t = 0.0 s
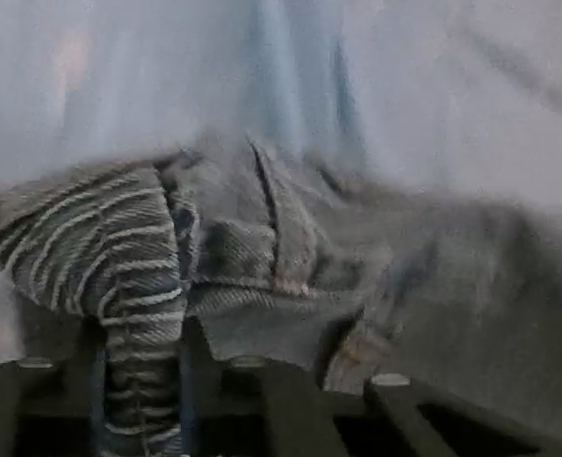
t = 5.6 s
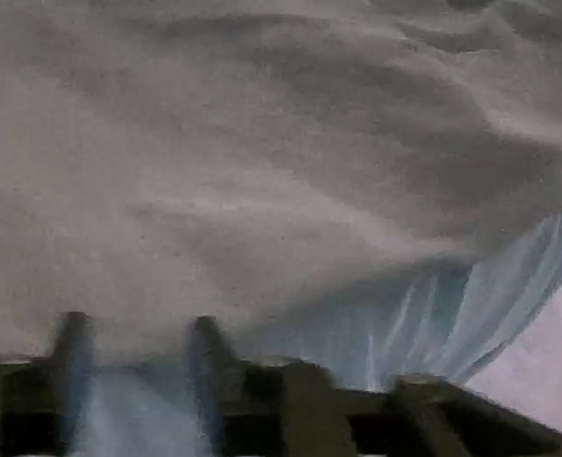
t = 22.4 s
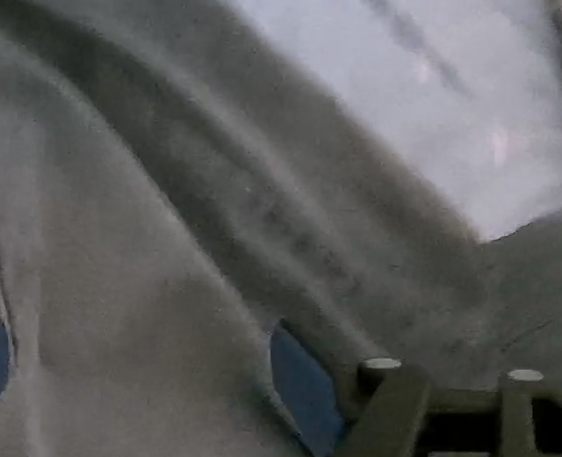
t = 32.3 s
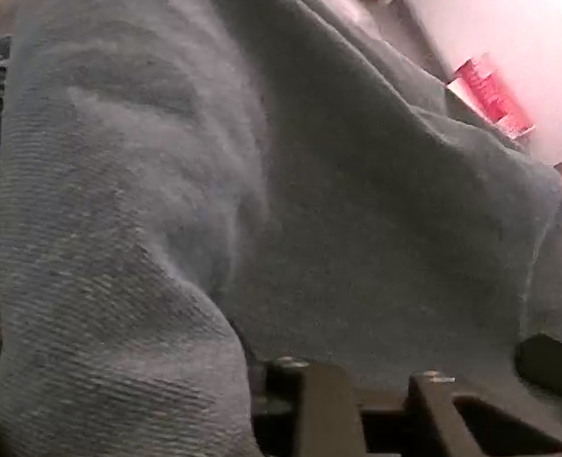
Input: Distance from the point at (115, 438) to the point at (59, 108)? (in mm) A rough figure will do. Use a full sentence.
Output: The vector from the point at (59, 108) to the point at (115, 438) has a length of 57 millimeters.
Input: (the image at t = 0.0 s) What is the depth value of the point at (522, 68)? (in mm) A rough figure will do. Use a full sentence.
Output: Seen from the camera, the point at (522, 68) lies at a depth of 443 millimeters.
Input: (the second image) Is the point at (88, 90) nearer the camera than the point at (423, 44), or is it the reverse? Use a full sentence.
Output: Depth-wise, of the point at (88, 90) and the point at (423, 44), the nearer is the point at (88, 90).
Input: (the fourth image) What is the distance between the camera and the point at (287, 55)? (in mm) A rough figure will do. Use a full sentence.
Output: Measured from the camera, the point at (287, 55) is 167 millimeters away.
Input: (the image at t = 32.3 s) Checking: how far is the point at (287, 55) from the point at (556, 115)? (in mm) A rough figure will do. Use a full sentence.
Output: Measured in 3D, the distance from the point at (287, 55) to the point at (556, 115) is 1896 millimeters.
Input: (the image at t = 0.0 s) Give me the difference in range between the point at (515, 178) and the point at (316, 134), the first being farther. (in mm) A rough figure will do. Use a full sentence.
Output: Relative to the point at (316, 134), the point at (515, 178) is further back by 66 millimeters.
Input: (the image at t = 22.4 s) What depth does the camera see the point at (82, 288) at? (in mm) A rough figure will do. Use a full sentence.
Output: The point at (82, 288) appears at a camera distance of 202 millimeters.
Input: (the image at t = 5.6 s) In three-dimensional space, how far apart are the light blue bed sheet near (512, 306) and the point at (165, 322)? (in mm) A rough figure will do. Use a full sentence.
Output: As the crow flies, the light blue bed sheet near (512, 306) to the point at (165, 322) is 254 millimeters.
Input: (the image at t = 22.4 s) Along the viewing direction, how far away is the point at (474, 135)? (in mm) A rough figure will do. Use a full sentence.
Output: The point at (474, 135) sits 485 millimeters from the camera.
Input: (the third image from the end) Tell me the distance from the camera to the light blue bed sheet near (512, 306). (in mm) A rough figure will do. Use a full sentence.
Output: The range from the camera to the light blue bed sheet near (512, 306) is 404 millimeters.
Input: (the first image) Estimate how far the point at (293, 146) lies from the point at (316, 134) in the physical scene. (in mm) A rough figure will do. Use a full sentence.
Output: The distance from the point at (316, 134) to the point at (293, 146) is 17 millimeters.
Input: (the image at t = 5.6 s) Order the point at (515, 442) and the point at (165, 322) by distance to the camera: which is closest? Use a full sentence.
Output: Between the point at (165, 322) and the point at (515, 442), the nearer to the camera turns out to be the point at (515, 442).
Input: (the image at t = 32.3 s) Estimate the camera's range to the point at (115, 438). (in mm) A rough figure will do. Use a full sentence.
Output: Looking through the camera, the point at (115, 438) is about 85 millimeters away.
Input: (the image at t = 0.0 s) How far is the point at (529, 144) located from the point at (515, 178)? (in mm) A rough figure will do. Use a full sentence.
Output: The vector from the point at (529, 144) to the point at (515, 178) has a length of 37 millimeters.
